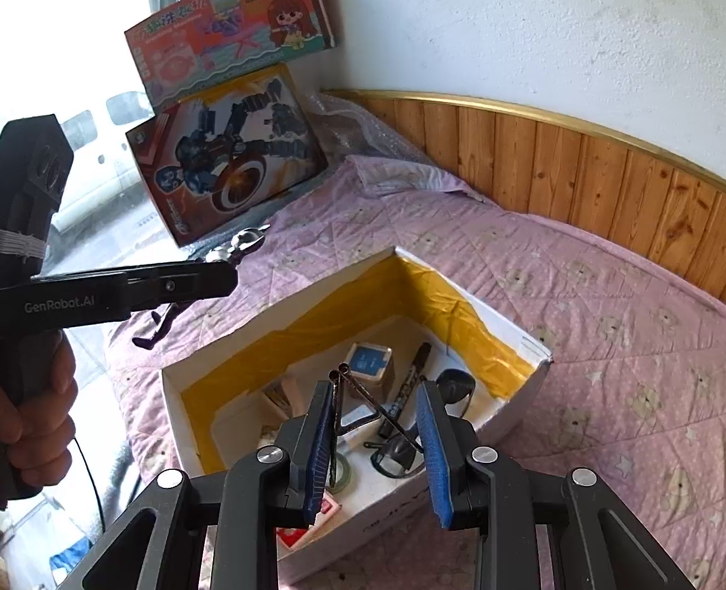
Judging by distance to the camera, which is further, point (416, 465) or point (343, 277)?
point (343, 277)

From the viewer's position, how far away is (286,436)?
87mm

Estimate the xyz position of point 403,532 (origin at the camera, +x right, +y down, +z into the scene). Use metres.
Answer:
(0.037, 0.223, 0.258)

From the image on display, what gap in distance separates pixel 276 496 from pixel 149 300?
0.363 feet

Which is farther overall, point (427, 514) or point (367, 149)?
point (367, 149)

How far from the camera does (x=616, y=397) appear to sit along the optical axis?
1.033ft

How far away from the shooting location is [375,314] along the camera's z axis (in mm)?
438

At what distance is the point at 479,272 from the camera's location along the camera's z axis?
52.2cm

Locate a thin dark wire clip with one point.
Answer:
(366, 406)

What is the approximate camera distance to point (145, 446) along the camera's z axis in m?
0.348

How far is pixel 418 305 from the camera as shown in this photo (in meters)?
0.411

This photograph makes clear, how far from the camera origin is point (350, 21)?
0.652 meters

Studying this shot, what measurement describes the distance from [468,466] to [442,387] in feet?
0.951

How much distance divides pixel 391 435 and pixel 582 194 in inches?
21.40

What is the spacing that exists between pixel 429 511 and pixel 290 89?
0.908m

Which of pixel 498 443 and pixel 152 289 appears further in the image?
pixel 498 443

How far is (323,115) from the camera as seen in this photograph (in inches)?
30.60

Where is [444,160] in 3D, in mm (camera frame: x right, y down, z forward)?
(189, -314, 727)
